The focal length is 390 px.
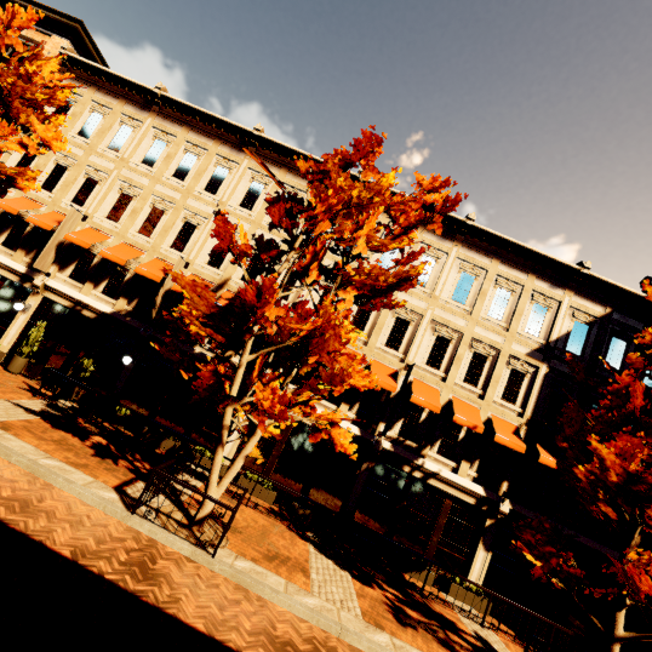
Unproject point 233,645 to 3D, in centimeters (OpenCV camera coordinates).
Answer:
(-147, 500, 621)

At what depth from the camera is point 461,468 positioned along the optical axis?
49.8 ft

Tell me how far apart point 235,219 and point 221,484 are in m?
11.2

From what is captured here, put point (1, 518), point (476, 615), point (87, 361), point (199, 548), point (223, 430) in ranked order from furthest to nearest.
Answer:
point (87, 361) → point (476, 615) → point (223, 430) → point (199, 548) → point (1, 518)

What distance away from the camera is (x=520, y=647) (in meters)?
12.4

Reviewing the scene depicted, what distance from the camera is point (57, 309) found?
15.4 meters

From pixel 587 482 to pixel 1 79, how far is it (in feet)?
60.0

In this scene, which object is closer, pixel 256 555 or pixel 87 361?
pixel 256 555

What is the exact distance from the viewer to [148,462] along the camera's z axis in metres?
12.0

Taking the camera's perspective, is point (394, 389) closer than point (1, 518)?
No

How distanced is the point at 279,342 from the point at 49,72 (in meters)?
11.9

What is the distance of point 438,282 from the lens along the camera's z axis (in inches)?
650

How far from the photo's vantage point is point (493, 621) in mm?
13632

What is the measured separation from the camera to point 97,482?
8.89 metres

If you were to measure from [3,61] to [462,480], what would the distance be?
64.8 ft

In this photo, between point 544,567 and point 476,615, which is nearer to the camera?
point 544,567

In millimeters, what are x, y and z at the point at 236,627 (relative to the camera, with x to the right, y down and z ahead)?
(-1523, 5088, 6689)

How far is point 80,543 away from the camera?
22.0 feet

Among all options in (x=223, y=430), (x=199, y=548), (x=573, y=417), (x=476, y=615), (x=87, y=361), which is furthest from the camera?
(x=87, y=361)

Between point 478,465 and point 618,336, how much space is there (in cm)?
805

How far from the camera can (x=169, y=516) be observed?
8271 mm

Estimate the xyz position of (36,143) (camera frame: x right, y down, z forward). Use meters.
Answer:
(-8.91, -5.64, 11.27)

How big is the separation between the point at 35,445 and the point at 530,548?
12.8m
